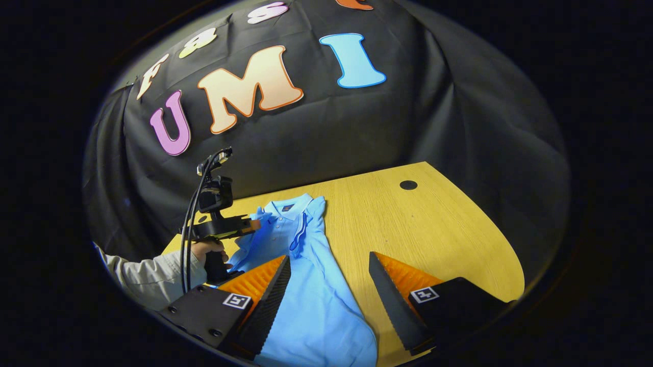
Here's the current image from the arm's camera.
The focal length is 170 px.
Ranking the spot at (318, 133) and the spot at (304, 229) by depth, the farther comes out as the spot at (318, 133).
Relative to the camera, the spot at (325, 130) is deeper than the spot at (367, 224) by 132 mm.
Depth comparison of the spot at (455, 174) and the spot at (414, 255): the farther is the spot at (455, 174).
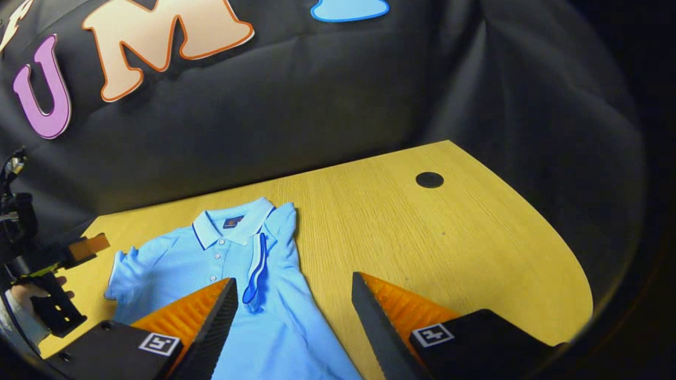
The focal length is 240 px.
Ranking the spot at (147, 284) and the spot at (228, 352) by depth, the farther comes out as the spot at (147, 284).
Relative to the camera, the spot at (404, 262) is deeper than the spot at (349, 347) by 93 mm.
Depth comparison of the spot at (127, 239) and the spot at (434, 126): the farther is the spot at (434, 126).
